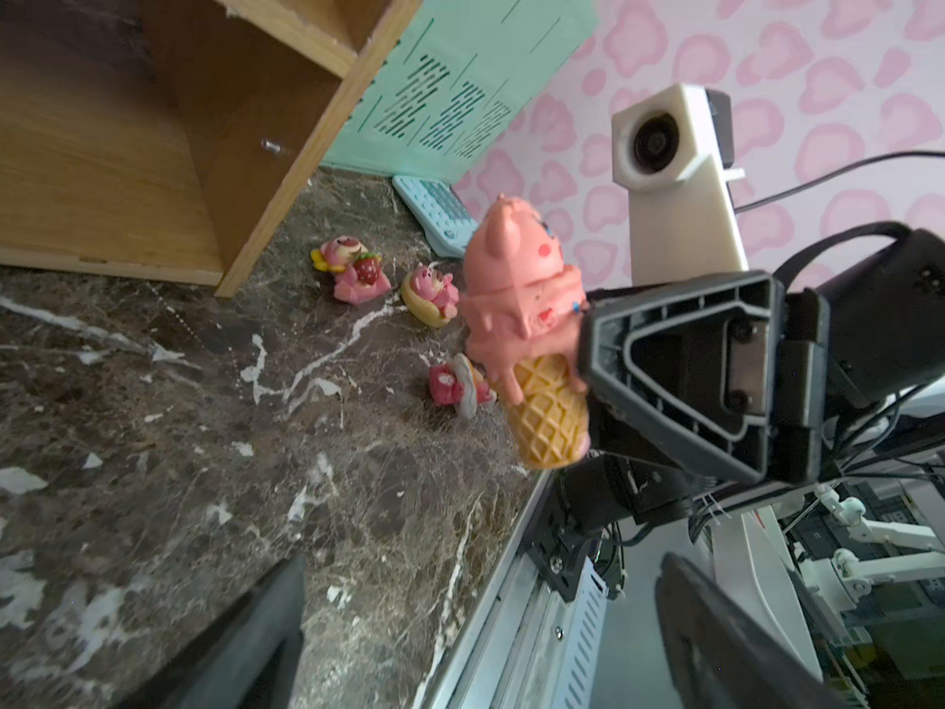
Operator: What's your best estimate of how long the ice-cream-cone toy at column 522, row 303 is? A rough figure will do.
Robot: Approx. 7 centimeters.
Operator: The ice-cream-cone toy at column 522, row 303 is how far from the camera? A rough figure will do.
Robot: Approx. 10 centimeters.
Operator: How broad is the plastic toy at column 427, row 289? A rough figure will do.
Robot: Approx. 6 centimeters.
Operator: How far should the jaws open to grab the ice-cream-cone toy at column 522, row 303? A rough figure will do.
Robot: Approx. 3 centimeters.
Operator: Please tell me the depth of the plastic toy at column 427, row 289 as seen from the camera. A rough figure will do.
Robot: Approx. 39 centimeters.
